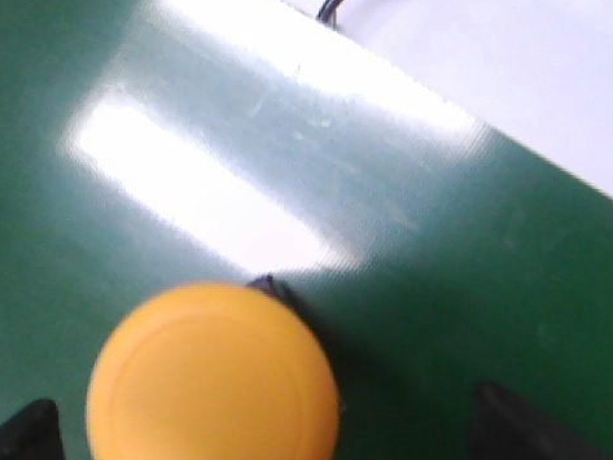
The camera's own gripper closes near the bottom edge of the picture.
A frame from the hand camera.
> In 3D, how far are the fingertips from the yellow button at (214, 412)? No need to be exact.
2 cm
